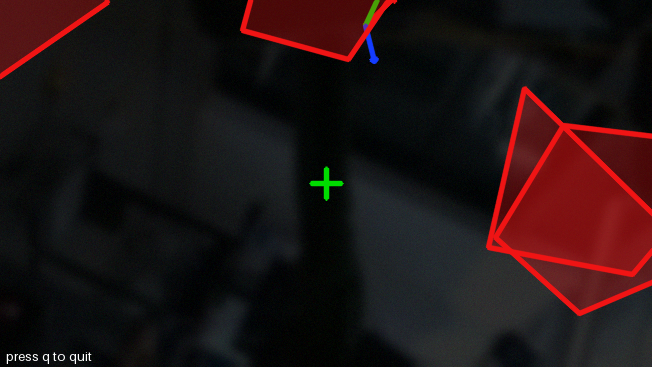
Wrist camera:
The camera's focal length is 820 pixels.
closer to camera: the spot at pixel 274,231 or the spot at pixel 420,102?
the spot at pixel 274,231
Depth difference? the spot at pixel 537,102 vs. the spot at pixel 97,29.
~5.0 feet
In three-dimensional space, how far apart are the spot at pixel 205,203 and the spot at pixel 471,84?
~5.9 feet
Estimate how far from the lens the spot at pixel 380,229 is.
~17.9 feet
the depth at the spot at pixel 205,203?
~16.5 feet
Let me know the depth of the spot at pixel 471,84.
~17.0 feet
